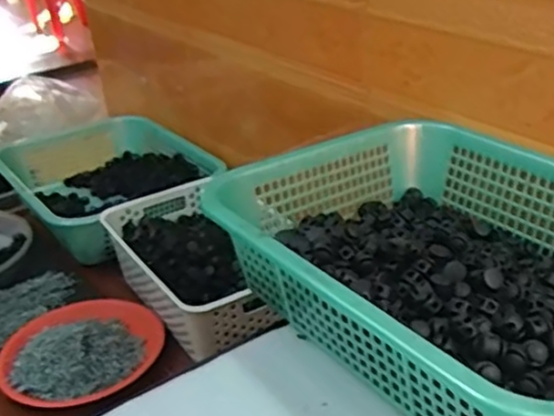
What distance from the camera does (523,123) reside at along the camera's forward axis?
64.2 cm

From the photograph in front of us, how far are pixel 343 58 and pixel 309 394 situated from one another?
462 millimetres

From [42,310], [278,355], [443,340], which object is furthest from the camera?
[42,310]

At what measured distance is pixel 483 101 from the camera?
0.68 metres

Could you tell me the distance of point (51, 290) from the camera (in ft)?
3.36

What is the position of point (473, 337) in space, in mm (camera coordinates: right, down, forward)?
(125, 82, 417)

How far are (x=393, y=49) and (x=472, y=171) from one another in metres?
0.17

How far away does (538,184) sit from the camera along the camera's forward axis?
62.5cm

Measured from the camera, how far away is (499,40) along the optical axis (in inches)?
25.09

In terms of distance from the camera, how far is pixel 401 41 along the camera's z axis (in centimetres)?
74.0

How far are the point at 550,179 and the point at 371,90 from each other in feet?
0.86

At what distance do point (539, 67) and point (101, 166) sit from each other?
994mm

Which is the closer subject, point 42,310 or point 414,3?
point 414,3

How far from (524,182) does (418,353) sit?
304 millimetres

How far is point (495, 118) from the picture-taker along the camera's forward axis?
0.67m

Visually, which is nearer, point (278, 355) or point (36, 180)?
point (278, 355)

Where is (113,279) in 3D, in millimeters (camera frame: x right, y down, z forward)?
(-251, 111, 1073)

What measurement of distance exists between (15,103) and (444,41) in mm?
1313

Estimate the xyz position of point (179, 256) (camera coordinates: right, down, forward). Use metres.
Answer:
(-0.130, 0.065, 0.920)

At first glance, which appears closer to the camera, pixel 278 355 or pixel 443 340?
pixel 443 340

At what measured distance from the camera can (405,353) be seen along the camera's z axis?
0.41 meters

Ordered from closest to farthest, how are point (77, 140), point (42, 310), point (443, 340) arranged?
point (443, 340) → point (42, 310) → point (77, 140)

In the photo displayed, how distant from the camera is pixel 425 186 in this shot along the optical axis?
2.357 ft
